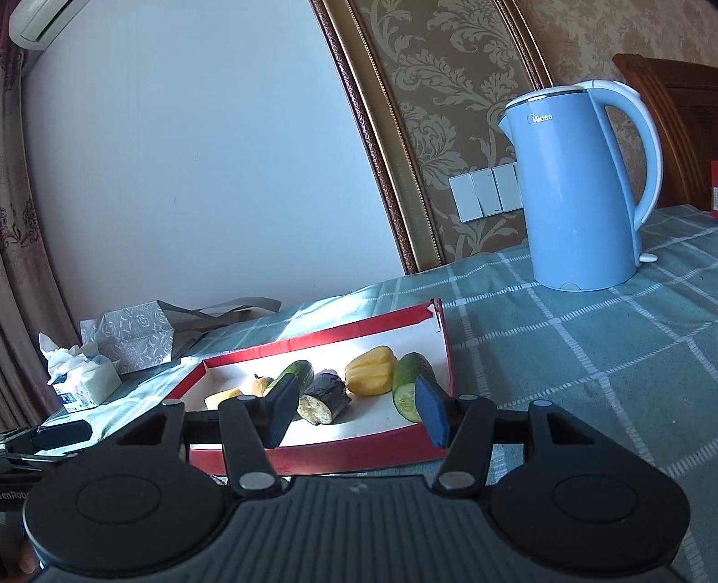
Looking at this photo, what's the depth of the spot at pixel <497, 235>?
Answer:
24.5 inches
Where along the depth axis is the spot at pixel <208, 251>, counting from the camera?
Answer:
31.8 inches
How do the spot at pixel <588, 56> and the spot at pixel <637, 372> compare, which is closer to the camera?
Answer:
the spot at pixel <637, 372>
